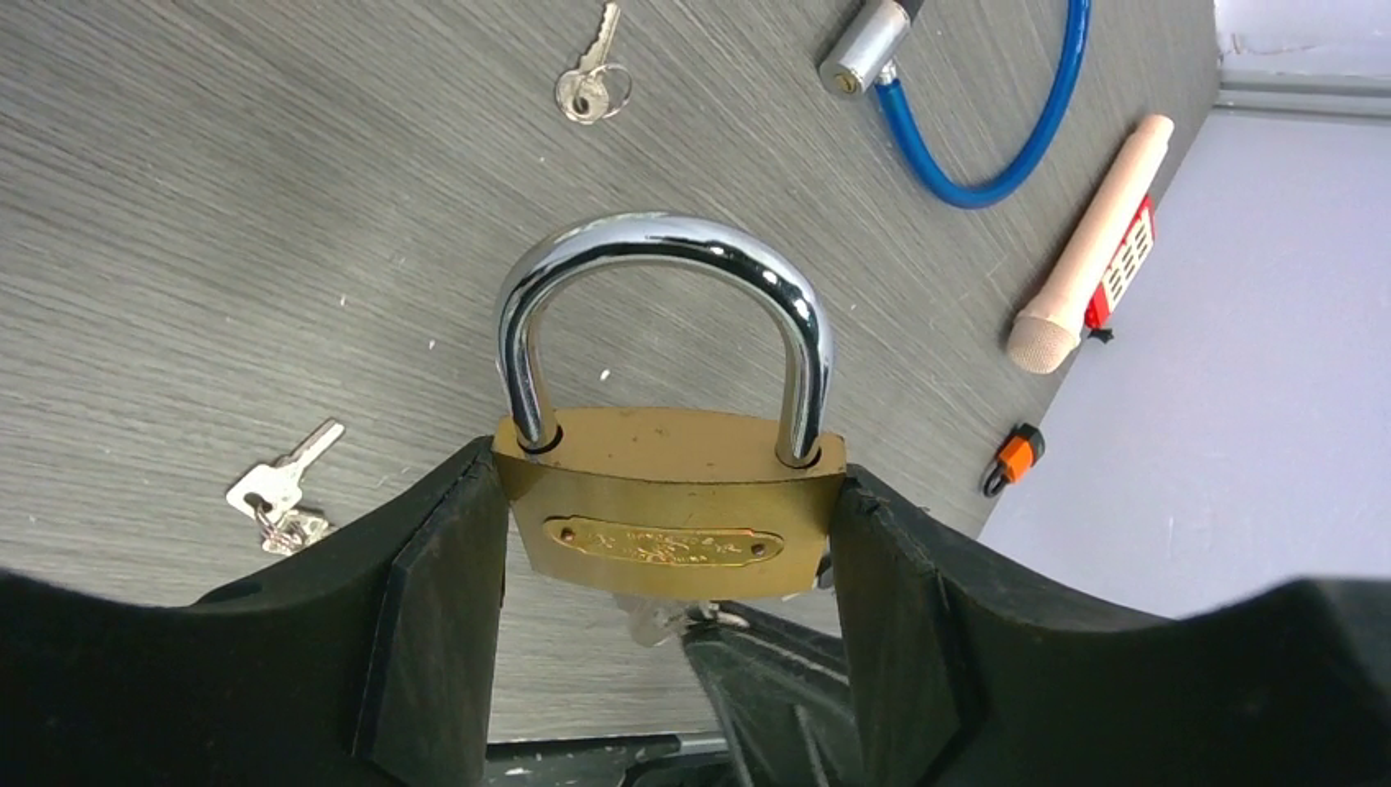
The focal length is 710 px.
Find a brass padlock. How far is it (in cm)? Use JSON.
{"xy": [673, 500], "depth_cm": 13.3}
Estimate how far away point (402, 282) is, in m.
0.242
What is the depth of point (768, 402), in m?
0.399
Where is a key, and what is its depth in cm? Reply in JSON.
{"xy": [263, 495], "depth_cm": 23.4}
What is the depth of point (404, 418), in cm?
26.0
